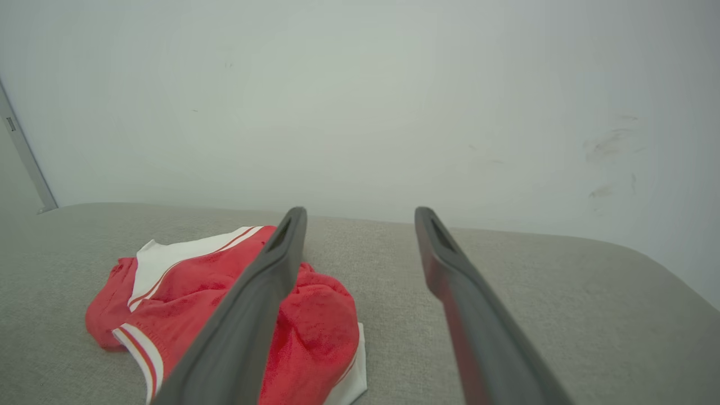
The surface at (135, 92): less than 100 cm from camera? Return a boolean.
True
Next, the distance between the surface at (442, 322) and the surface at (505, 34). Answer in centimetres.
47.5 cm
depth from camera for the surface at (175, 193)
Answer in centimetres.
70.4 cm
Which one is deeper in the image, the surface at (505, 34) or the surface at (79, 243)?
The surface at (505, 34)
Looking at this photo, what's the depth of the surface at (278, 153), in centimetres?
61.0 cm
